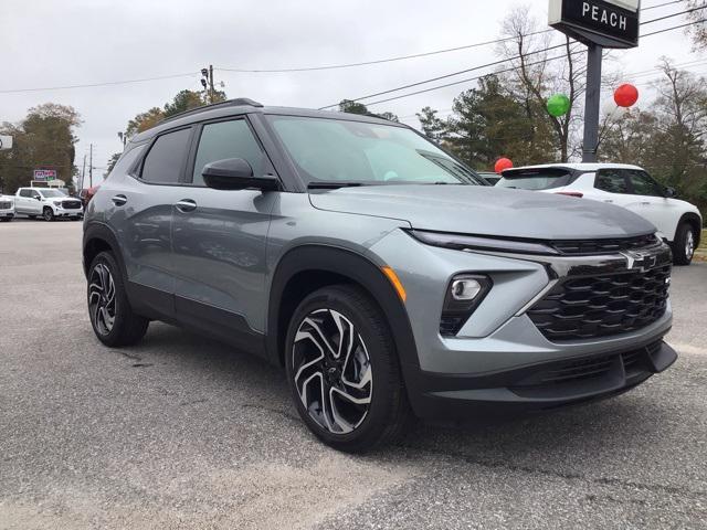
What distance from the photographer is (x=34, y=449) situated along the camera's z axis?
292cm

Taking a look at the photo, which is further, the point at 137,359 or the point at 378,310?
the point at 137,359

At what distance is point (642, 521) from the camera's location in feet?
7.39

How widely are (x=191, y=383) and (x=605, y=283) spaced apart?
103 inches

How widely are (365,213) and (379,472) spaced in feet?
3.70

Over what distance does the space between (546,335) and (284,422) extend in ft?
4.98

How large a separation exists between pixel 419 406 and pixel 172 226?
2157 mm

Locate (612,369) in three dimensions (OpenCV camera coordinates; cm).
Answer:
(110, 44, 262)

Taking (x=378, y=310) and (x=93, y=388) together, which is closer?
(x=378, y=310)

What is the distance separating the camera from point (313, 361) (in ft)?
9.71

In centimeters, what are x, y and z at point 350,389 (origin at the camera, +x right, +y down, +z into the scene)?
(-1, 56, 276)

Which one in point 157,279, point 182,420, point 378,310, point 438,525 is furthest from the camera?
point 157,279

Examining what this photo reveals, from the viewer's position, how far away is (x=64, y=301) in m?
6.95

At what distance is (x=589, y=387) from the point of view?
253 cm

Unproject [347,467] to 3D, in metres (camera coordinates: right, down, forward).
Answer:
(-0.03, 0.89, 2.71)

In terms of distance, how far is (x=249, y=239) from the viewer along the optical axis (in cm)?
327

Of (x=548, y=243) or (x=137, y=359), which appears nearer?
(x=548, y=243)

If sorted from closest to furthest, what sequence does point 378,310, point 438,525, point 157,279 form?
point 438,525
point 378,310
point 157,279

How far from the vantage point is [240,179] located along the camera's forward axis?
3094 mm

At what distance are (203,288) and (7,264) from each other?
27.8ft

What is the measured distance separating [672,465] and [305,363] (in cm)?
171

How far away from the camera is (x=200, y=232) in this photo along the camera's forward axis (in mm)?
3639

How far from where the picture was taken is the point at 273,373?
4176 mm
